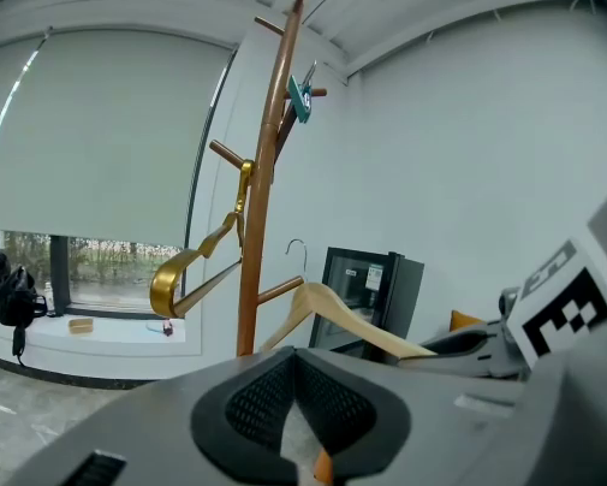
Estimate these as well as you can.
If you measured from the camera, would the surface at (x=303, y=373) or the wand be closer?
Not in view.
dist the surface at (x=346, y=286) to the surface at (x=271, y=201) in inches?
26.9
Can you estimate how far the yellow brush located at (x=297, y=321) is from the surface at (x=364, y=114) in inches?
No yellow brush in this image.
